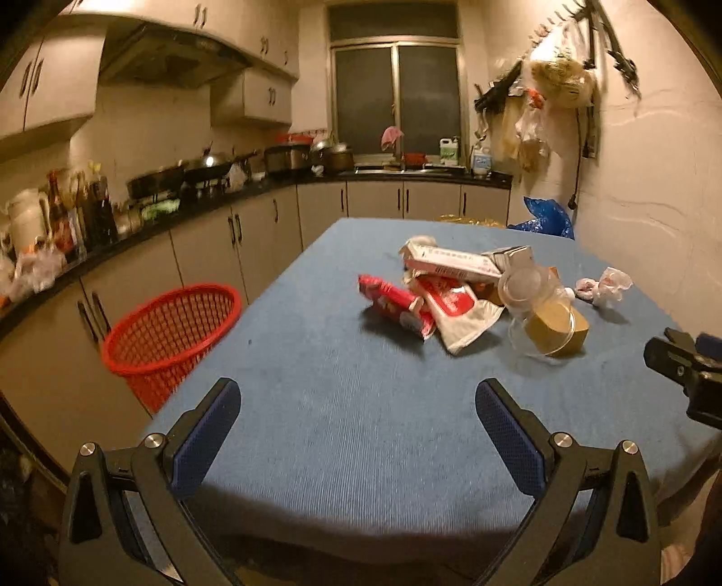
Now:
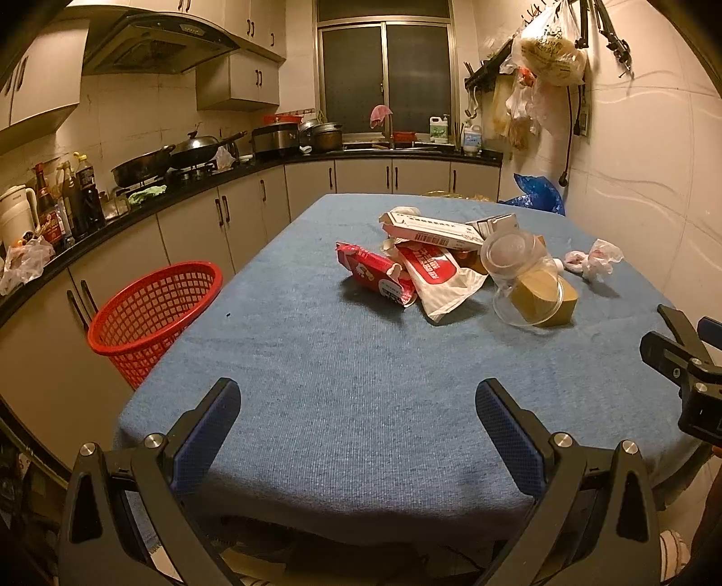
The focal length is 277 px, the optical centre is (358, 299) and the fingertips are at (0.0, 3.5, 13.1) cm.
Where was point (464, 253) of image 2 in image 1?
[482, 285]
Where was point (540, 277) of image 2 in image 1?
[553, 309]
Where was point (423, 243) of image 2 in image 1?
[442, 275]
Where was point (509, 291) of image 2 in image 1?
[524, 323]
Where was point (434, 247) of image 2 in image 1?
[453, 280]
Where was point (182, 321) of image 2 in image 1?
[202, 347]
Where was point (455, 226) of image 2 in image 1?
[473, 258]
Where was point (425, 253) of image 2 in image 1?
[444, 285]
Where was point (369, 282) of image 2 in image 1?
[390, 314]
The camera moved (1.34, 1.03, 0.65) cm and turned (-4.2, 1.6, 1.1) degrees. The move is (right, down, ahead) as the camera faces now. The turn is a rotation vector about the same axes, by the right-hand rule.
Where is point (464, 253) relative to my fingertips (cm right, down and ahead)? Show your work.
In image 1: (482, 285)
Lens distortion: too large to triangulate
Depth ≈ 27.4 cm
Right of the camera ≈ 11.2 cm
Down from the camera ≈ -4.9 cm
From the fingertips = (right, down, depth) − fingertips = (11.2, -4.9, 27.4) − (0.0, 3.5, 13.1) = (11.2, -8.4, 14.3) cm
Would the fingertips close on that exact spot? no
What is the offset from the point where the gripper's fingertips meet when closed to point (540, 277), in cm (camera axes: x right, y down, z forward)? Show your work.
In image 1: (553, 309)
Lens distortion: too large to triangulate
Depth ≈ 23.8 cm
Right of the camera ≈ 18.5 cm
Down from the camera ≈ -2.2 cm
From the fingertips = (right, down, depth) − fingertips = (18.5, -2.2, 23.8) − (0.0, 3.5, 13.1) = (18.5, -5.7, 10.7) cm
Would the fingertips close on that exact spot? no
